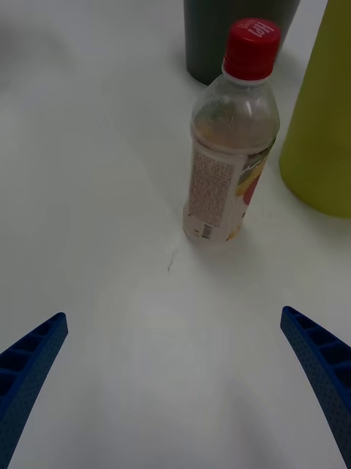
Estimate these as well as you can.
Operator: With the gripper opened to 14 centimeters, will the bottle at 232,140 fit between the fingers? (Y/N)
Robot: Y
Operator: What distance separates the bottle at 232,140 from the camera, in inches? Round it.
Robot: It's 8 inches away.
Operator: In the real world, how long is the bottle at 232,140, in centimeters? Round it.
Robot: 19 centimeters, roughly.
